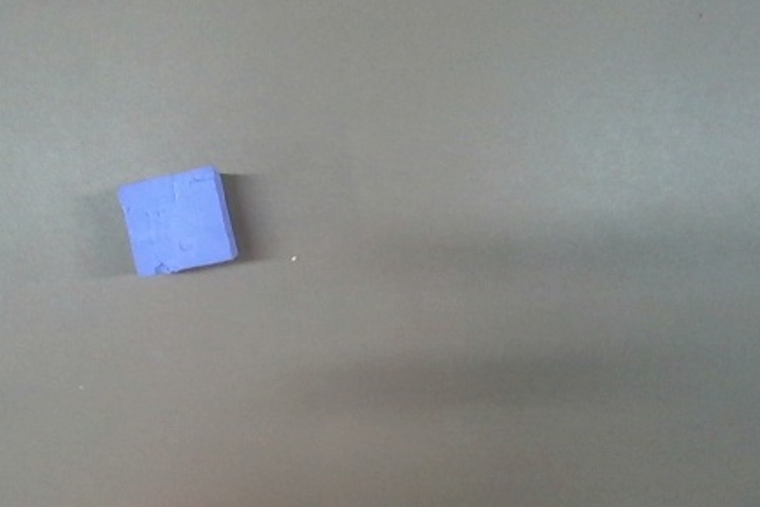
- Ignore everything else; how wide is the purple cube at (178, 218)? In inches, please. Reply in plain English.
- The real width of the purple cube at (178, 218) is roughly 2.5in.
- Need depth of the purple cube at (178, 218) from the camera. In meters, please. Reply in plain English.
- In this image, the depth of the purple cube at (178, 218) is roughly 0.427m.
